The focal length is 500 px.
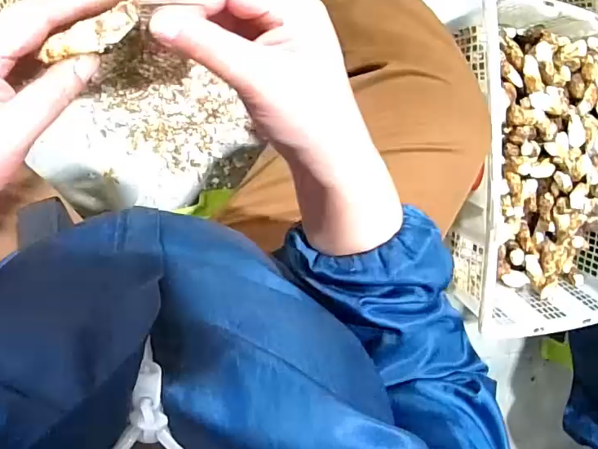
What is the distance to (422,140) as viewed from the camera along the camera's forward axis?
0.464 m

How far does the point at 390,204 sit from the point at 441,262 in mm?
51

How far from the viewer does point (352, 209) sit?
287 millimetres

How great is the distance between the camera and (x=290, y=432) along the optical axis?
154mm

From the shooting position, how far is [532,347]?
1135 mm

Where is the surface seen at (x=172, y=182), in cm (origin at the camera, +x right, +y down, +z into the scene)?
(-21.3, -7.3, 83.5)

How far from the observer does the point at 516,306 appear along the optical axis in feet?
2.453

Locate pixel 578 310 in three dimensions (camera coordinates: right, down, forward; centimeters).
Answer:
(48.1, 12.2, 74.2)

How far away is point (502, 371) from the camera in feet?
3.670

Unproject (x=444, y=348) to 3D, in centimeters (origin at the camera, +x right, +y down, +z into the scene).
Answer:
(10.4, 8.1, 33.1)

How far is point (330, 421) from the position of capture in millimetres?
167

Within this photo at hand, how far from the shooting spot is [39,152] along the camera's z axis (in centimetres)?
77.1

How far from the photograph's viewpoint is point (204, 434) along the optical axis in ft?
0.457
